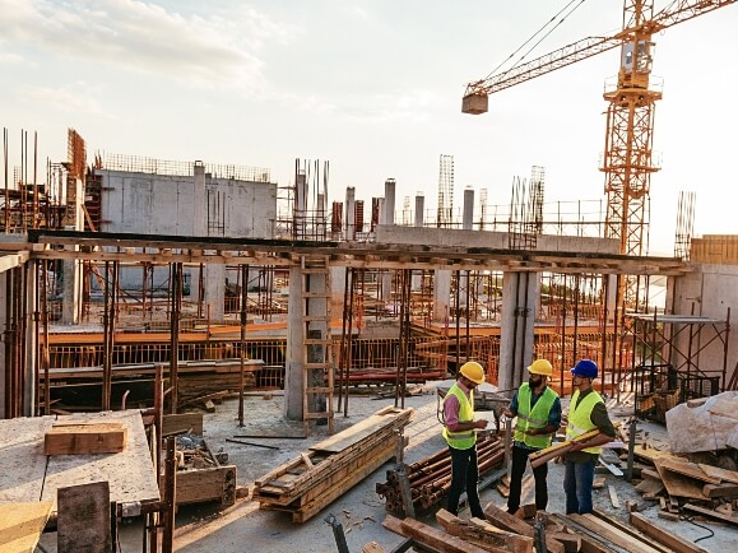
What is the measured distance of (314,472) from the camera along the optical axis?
9788 mm

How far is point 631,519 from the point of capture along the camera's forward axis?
25.4ft

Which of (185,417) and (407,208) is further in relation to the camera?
(407,208)

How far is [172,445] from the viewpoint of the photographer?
565 centimetres

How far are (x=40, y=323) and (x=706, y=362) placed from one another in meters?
15.0

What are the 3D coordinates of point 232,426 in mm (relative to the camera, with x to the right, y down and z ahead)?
(-2569, 2916, 14233)

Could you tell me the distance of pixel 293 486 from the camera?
374 inches

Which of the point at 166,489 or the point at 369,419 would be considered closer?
the point at 166,489

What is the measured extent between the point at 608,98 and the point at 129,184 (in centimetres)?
2283

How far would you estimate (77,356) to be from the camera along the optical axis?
19003mm

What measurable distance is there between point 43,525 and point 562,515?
17.7ft

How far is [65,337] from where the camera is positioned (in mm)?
18820

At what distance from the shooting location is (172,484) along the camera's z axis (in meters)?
5.39

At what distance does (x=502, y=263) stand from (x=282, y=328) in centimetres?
784

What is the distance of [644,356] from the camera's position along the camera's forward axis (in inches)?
639

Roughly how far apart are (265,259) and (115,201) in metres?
19.4

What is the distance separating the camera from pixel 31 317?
14089mm

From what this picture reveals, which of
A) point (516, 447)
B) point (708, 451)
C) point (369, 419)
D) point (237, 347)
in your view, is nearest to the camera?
point (516, 447)

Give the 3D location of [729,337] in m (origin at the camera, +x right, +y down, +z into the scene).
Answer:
(8.48, 1.43, 15.62)

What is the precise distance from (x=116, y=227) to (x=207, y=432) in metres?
20.6

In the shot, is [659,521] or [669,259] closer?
[659,521]

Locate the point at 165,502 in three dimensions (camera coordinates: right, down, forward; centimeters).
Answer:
(-141, 160, 523)

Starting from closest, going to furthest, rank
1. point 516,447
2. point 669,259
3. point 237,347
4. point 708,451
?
1. point 516,447
2. point 708,451
3. point 669,259
4. point 237,347
